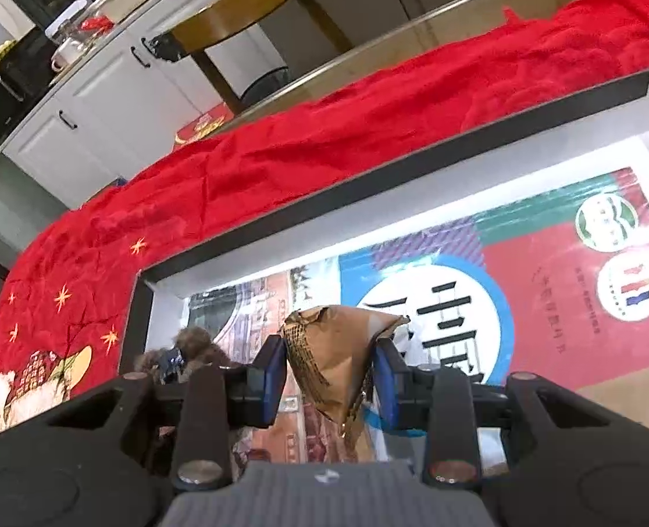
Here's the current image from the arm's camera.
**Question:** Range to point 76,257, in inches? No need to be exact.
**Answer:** 17 in.

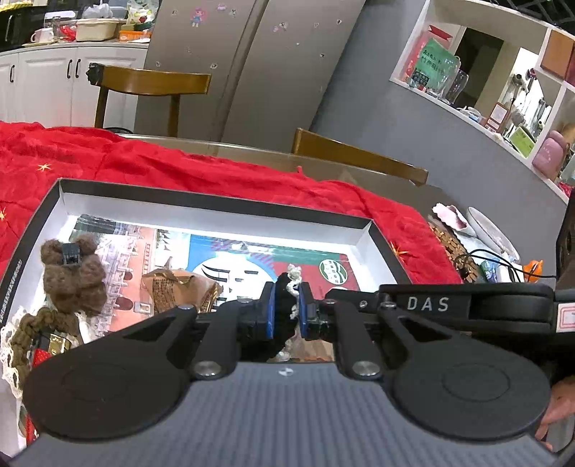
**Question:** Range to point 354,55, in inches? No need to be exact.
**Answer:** 47 in.

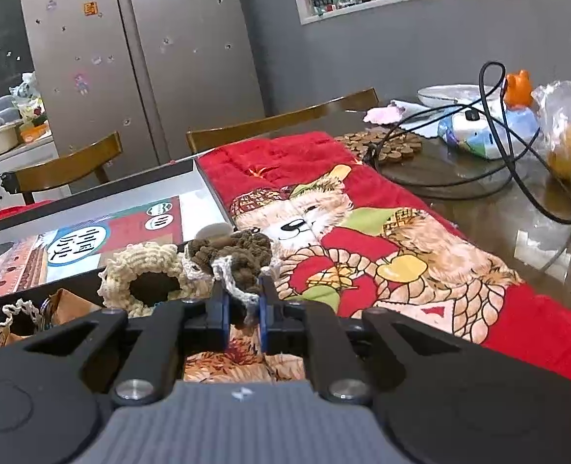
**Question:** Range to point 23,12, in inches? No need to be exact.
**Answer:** 38 in.

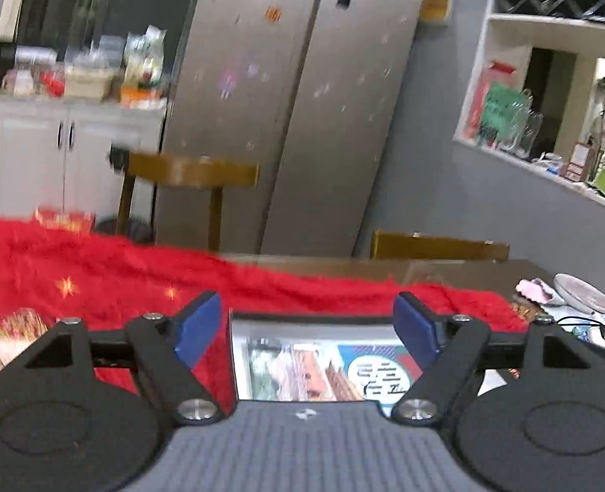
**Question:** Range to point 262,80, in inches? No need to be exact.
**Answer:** 51 in.

